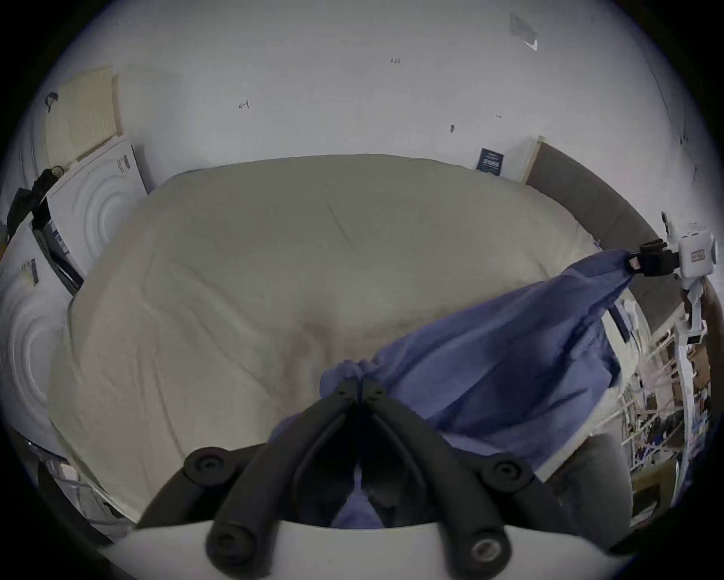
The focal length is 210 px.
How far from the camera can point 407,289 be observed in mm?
327

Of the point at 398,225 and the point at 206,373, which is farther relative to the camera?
the point at 398,225

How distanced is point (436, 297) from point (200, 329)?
0.361 m

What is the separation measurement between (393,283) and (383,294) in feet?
0.091

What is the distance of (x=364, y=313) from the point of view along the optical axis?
294mm

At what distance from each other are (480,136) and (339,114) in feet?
2.444

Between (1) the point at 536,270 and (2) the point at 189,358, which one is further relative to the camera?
(1) the point at 536,270

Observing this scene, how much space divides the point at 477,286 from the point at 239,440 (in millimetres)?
421

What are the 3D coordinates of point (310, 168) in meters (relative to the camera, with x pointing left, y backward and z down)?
(0.183, -0.656, -0.427)

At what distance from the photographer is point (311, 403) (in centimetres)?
21.4

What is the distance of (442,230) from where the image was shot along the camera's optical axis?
1.464 ft

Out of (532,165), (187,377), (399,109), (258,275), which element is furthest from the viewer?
(532,165)

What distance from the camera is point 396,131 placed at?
0.808 meters

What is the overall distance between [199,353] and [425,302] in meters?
0.335

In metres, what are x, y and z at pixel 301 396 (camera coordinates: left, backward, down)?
(0.069, -0.218, 0.120)

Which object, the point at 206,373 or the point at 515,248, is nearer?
the point at 206,373

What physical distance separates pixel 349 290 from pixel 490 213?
53.6 centimetres

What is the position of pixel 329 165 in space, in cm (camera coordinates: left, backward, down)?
(12.1, -68.4, -45.1)

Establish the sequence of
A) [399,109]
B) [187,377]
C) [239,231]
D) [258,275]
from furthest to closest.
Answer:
[399,109] → [239,231] → [258,275] → [187,377]

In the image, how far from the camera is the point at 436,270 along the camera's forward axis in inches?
14.22

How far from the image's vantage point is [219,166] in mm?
723

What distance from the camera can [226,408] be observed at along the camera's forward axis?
19.4 centimetres

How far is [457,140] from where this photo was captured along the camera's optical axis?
0.859 meters
